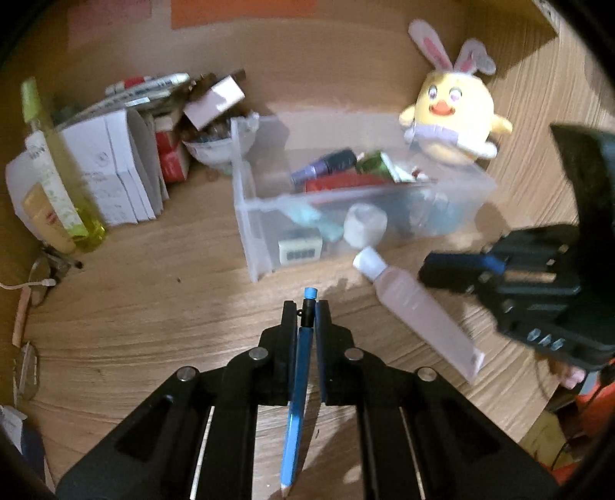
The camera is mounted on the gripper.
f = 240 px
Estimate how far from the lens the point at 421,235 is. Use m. About 0.218 m
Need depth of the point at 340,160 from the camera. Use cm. About 26.2 cm
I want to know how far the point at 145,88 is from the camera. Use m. About 0.162 m
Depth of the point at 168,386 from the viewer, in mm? About 56 mm
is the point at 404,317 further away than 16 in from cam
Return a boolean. False
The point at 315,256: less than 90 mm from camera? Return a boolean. False
